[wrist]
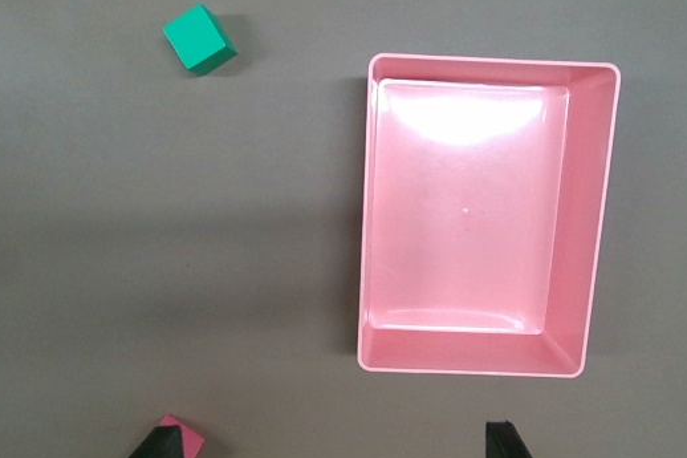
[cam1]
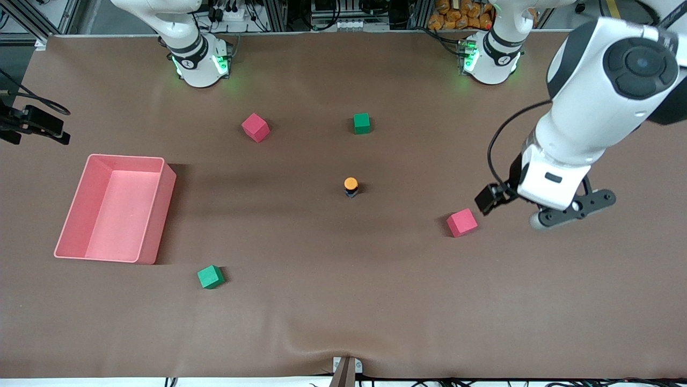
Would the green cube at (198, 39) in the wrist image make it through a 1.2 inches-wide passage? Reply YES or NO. NO
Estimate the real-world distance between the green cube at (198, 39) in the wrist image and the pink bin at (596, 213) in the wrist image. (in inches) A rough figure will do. Best guess: 18 inches.
